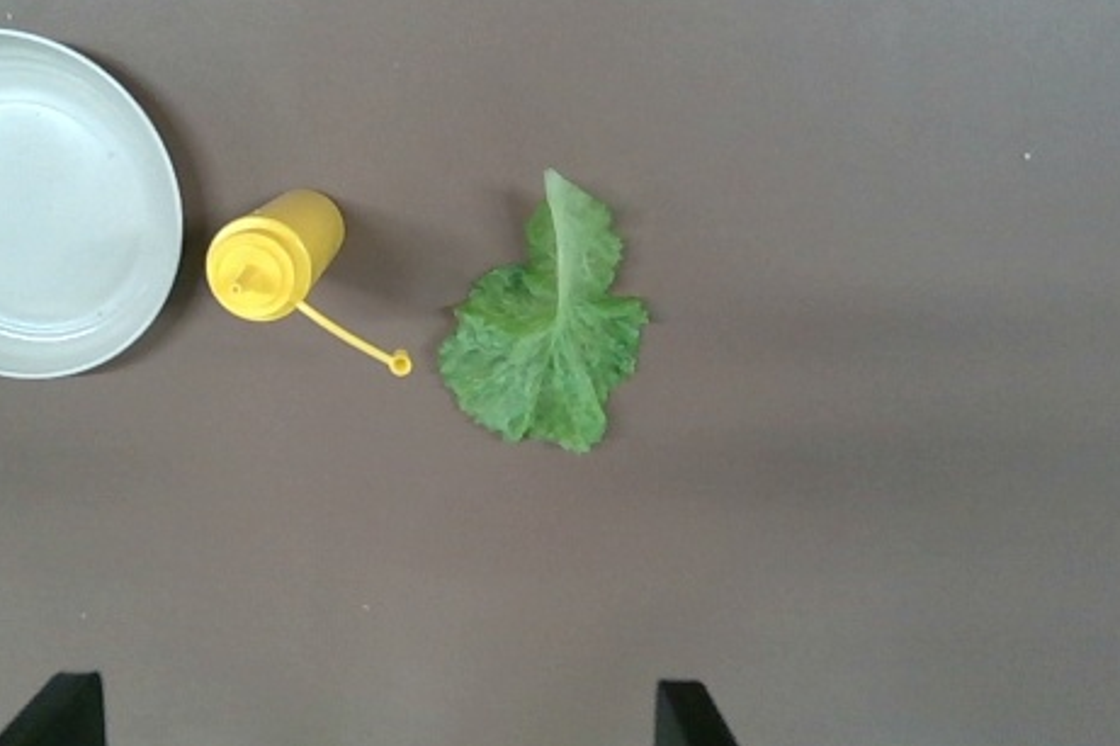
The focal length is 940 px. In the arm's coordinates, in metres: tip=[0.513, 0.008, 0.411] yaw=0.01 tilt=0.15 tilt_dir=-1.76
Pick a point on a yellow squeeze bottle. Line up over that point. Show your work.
Yellow squeeze bottle: at (268, 256)
Spot straight below the gripper: (444, 279)
Offset right in the image ≈ -0.073 m
Offset up in the image ≈ 0.039 m
Image right, in the arm's axes = (cos(yaw), sin(yaw)) = (cos(0.01), sin(0.01)) = (1.000, 0.010)
Image up, in the arm's axes = (-sin(yaw), cos(yaw)) = (-0.010, 1.000)
Move = offset right * image right + offset up * image up = -0.073 * (1.000, 0.010) + 0.039 * (-0.010, 1.000) = (-0.073, 0.038) m
New position = tip + move = (0.513, 0.008) + (-0.073, 0.038) = (0.440, 0.046) m
Length of the move = sqrt((-0.073)^2 + 0.038^2) = 0.082 m
Already lined up (within 0.02 m)? 0.082 >= 0.02, so no
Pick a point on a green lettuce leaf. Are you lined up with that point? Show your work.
Green lettuce leaf: at (538, 348)
Spot straight below the gripper: (444, 279)
Offset right in the image ≈ 0.055 m
Offset up in the image ≈ -0.039 m
Image right, in the arm's axes = (cos(yaw), sin(yaw)) = (cos(0.01), sin(0.01)) = (1.000, 0.010)
Image up, in the arm's axes = (-sin(yaw), cos(yaw)) = (-0.010, 1.000)
Move = offset right * image right + offset up * image up = 0.055 * (1.000, 0.010) + (-0.039) * (-0.010, 1.000) = (0.055, -0.038) m
New position = tip + move = (0.513, 0.008) + (0.055, -0.038) = (0.568, -0.030) m
Length of the move = sqrt(0.055^2 + (-0.038)^2) = 0.067 m
Lined up (within 0.02 m)? 0.067 >= 0.02, so no
